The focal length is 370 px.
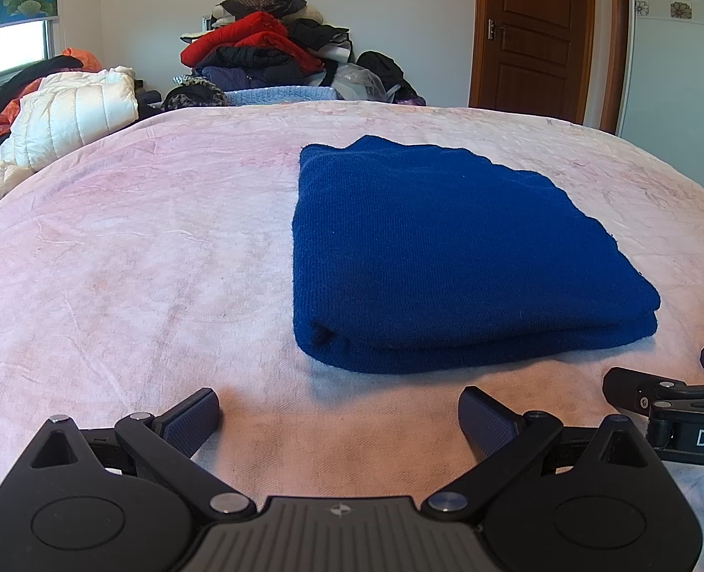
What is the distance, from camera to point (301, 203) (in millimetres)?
214

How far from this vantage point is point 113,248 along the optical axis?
0.223 metres

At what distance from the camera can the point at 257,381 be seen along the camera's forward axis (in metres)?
0.144

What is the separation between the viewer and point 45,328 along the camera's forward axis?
0.508 ft

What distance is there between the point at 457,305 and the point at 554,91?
2.420 metres

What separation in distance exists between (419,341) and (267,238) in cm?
13.3

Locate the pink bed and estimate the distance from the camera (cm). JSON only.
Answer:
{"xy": [120, 270], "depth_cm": 20.1}

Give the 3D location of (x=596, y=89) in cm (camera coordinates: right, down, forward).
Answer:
(153.0, -124.6, 172.6)

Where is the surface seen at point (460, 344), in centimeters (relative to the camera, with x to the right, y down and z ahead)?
(4.4, 2.4, 14.7)

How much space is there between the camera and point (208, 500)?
2.30 inches

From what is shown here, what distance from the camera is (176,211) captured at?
26.9 cm

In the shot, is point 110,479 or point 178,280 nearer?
point 110,479

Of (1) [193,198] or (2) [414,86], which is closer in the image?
(1) [193,198]

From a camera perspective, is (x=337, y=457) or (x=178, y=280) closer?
(x=337, y=457)

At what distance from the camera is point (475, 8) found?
1.690 m

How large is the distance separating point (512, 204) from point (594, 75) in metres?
2.423

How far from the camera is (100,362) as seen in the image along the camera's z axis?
141 millimetres

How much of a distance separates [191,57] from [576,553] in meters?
2.032
